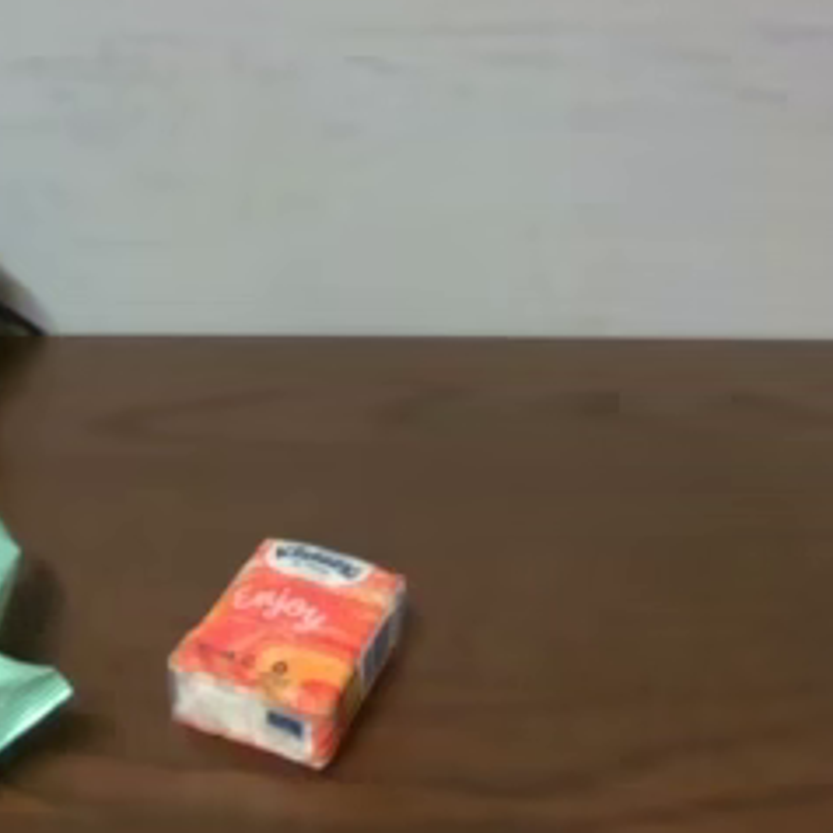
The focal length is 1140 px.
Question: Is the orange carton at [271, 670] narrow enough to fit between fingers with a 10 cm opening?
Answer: Yes.

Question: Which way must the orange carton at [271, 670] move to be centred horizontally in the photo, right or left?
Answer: Right.

